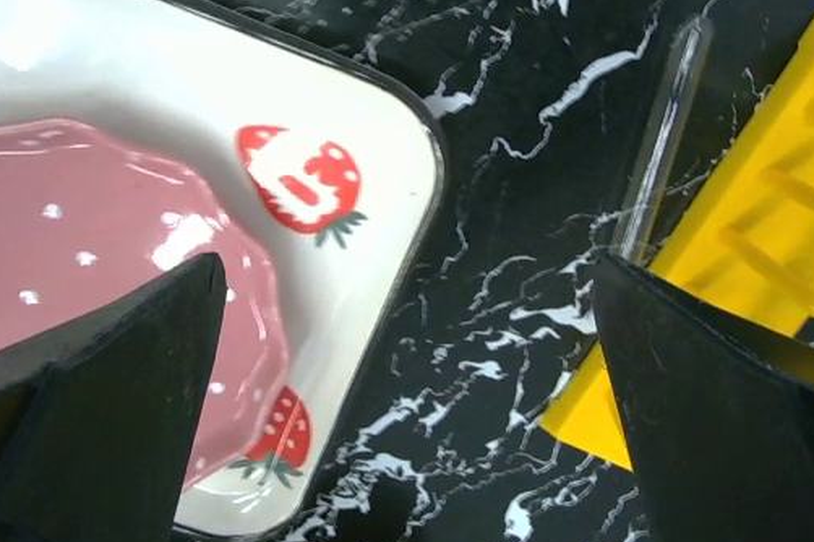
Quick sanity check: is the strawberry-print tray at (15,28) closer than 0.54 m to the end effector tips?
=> yep
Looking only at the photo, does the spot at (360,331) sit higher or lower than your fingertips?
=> lower
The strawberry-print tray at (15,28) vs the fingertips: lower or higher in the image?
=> higher
